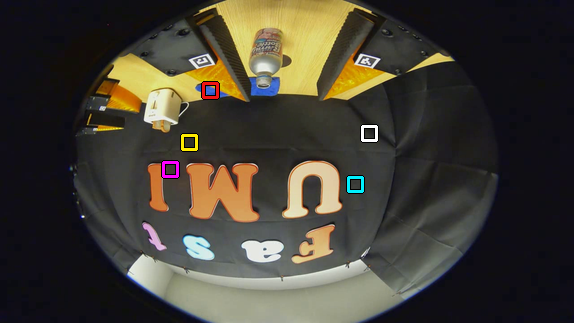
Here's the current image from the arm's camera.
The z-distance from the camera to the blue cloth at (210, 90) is 0.47 m.
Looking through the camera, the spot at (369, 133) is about 0.61 m away.
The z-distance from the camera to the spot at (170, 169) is 0.57 m.
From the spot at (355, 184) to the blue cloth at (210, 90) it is 0.79 m.
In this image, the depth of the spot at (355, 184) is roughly 0.61 m.
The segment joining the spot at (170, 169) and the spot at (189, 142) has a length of 0.21 m.
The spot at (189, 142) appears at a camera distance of 0.58 m.
